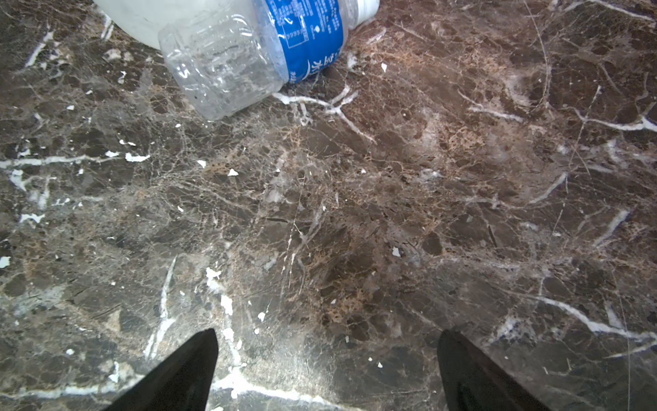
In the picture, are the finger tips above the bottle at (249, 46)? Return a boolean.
False
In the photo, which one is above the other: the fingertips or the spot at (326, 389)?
The fingertips
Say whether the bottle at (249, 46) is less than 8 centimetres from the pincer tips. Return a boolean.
False
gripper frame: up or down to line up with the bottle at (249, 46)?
Up
